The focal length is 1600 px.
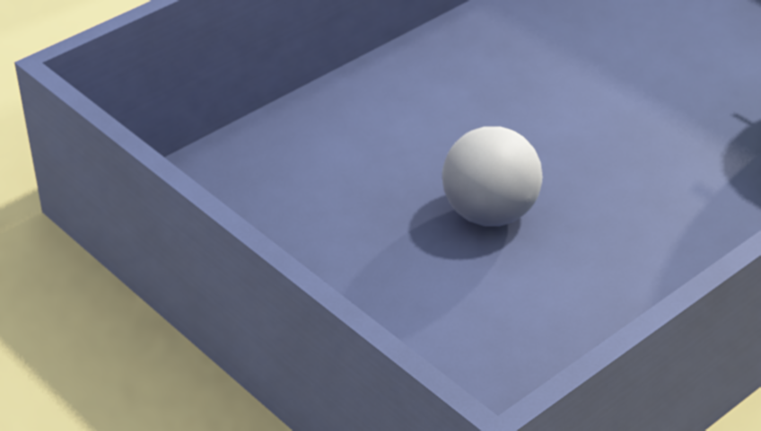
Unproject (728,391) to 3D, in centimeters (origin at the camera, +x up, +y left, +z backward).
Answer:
(-6.2, -12.2, -56.3)

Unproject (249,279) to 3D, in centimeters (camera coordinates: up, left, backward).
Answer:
(-2.2, 4.4, -53.9)

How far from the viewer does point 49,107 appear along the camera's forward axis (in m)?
0.604

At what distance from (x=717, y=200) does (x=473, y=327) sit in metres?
0.127

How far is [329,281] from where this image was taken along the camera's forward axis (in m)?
0.622

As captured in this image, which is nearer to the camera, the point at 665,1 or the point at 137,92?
the point at 137,92

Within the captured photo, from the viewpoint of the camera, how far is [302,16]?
0.698 m

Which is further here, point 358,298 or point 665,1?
point 665,1

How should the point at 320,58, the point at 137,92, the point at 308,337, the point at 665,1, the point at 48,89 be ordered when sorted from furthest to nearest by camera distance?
the point at 665,1, the point at 320,58, the point at 137,92, the point at 48,89, the point at 308,337

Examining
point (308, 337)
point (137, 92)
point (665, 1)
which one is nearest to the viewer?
point (308, 337)

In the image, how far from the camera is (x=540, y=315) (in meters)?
0.606

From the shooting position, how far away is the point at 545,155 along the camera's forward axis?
0.681 meters

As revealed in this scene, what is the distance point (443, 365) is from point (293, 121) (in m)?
0.161

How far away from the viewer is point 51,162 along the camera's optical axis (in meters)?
0.627

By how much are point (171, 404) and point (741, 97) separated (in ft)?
0.975

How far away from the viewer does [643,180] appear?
66.8 centimetres

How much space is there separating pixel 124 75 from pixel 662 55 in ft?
0.826

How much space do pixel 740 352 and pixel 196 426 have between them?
193 millimetres

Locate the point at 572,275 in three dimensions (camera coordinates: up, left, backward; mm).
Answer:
(-23, -75, -624)

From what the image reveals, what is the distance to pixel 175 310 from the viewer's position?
0.599m

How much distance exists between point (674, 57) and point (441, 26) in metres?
0.109

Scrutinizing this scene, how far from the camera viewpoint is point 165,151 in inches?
26.78
